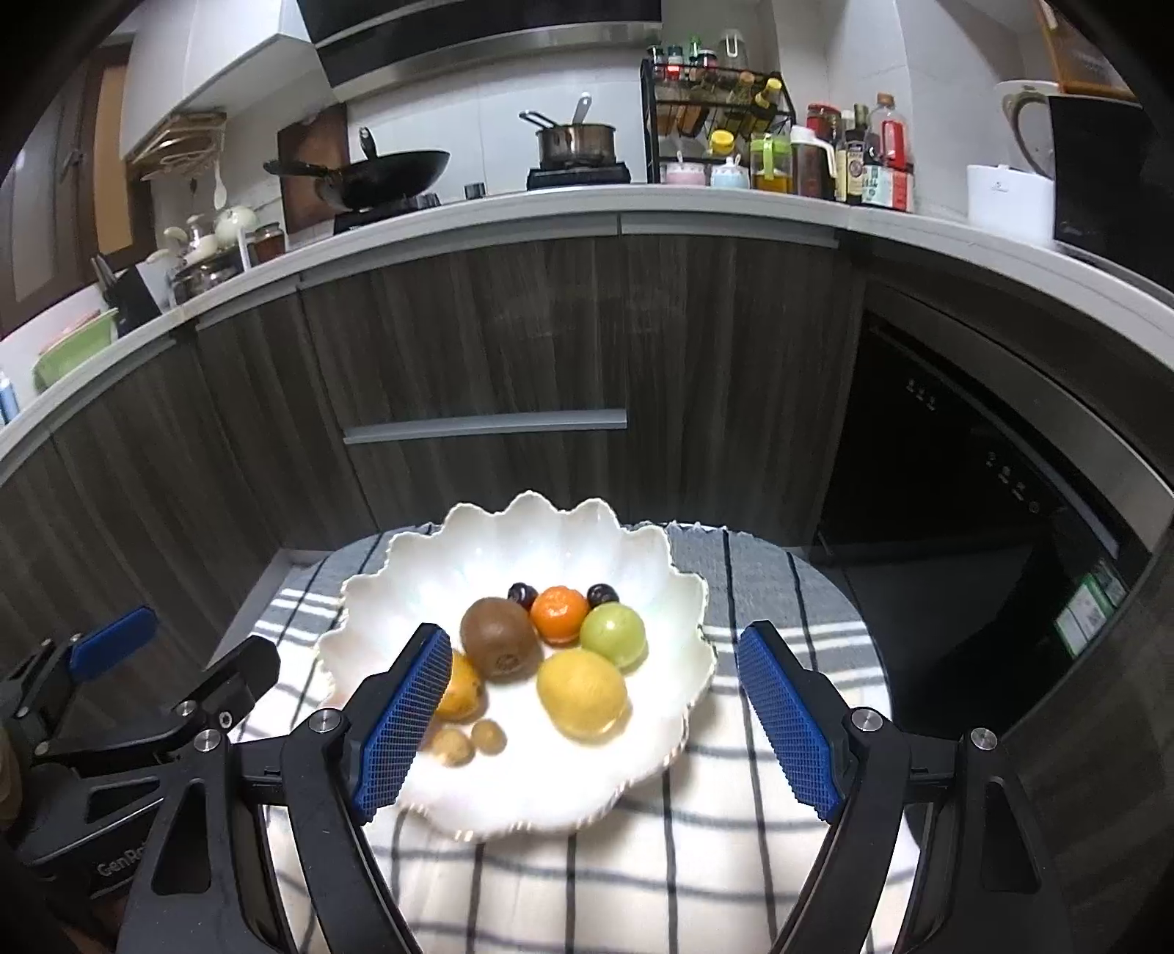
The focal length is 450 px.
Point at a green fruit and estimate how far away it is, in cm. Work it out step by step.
Pixel: (614, 633)
Endpoints: (586, 616), (645, 649)
Size in the image = sqrt((645 - 586)^2 + (649 - 616)^2) = 68 px
Real size ≈ 4.7 cm
Distance = focal length * real size / size in the image = 450 * 4.7 / 68 = 31.1 cm
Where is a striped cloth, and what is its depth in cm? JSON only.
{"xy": [734, 842], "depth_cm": 21.6}
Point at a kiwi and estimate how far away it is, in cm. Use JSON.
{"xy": [501, 637], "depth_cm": 30.3}
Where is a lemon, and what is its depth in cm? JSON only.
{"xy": [580, 691], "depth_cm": 26.4}
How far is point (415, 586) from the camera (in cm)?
36.6
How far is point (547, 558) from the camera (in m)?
0.395
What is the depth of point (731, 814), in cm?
23.4
